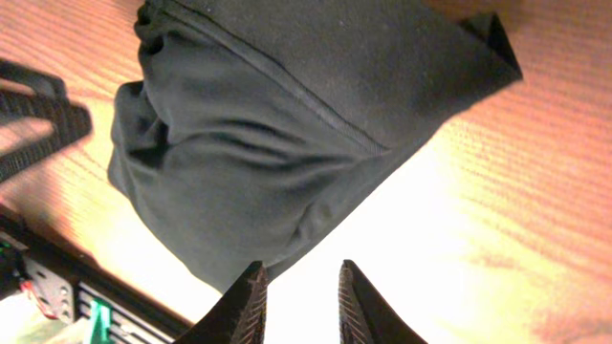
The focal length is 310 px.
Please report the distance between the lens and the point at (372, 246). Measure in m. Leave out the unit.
0.213
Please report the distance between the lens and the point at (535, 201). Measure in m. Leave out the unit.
0.169
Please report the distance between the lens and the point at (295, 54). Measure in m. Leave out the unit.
0.157
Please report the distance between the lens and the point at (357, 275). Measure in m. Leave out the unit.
0.084
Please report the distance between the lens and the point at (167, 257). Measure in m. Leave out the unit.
0.295
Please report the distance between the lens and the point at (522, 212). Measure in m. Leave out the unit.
0.173
